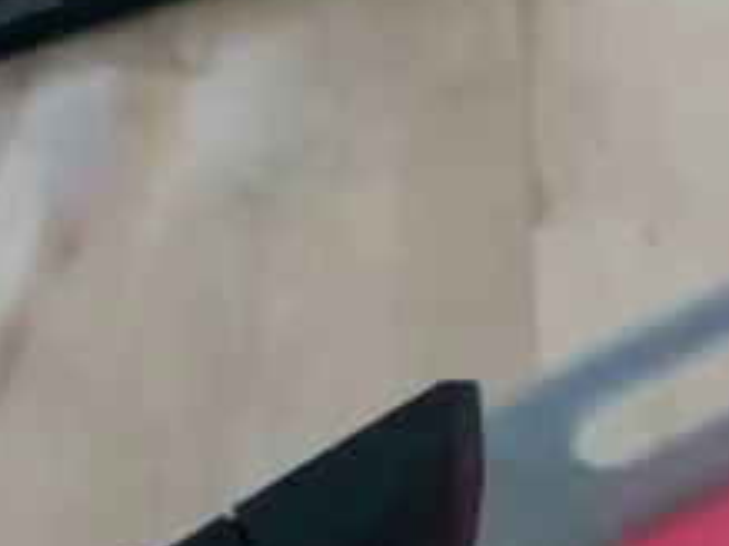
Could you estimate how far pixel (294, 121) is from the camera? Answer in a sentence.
The camera is separated from pixel (294, 121) by 43.7 centimetres.
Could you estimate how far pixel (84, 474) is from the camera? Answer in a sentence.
The camera is separated from pixel (84, 474) by 35.9 centimetres.
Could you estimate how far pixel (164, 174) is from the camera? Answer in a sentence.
The camera is separated from pixel (164, 174) by 45.1 centimetres.
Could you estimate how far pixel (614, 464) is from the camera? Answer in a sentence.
The camera is separated from pixel (614, 464) by 20.9 centimetres.
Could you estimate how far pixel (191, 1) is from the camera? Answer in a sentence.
The camera is separated from pixel (191, 1) by 54.5 centimetres.
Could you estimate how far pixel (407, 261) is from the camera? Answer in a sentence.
The camera is separated from pixel (407, 261) by 35.5 centimetres.
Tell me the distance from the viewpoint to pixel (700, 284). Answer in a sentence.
The image puts pixel (700, 284) at a depth of 29.1 centimetres.
